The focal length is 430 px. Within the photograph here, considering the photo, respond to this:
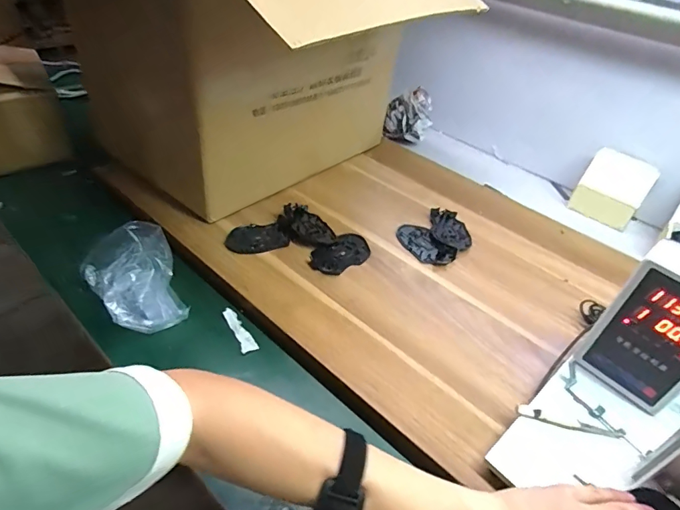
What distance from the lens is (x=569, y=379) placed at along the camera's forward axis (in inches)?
21.38

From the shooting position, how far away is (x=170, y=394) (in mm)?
329

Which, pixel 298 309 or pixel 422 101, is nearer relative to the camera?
pixel 298 309

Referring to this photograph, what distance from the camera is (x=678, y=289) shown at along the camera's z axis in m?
0.454

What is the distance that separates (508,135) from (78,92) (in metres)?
1.096

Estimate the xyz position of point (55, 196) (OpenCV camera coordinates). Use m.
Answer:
(-0.537, -0.111, 0.818)

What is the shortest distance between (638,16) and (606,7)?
65mm

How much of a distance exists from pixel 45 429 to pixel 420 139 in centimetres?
103.2

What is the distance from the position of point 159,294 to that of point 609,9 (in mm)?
1018

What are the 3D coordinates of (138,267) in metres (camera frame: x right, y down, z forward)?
(-0.285, 0.018, 0.613)

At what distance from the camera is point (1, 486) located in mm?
234

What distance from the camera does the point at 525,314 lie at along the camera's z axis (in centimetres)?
67.8

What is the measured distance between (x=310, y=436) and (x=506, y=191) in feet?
2.954

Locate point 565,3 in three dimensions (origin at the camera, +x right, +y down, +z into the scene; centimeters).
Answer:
(47.0, -52.4, 90.4)

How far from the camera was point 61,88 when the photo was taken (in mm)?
1050

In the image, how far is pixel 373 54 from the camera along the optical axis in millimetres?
826

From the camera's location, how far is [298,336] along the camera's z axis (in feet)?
1.925

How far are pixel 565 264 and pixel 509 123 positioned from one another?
0.507 m

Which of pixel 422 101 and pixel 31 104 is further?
pixel 422 101

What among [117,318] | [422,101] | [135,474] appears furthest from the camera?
[422,101]

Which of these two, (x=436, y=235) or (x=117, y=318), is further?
(x=436, y=235)

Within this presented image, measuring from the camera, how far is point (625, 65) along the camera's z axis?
0.953 meters

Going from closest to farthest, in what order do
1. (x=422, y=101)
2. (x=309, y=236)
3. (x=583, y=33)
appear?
(x=309, y=236), (x=583, y=33), (x=422, y=101)
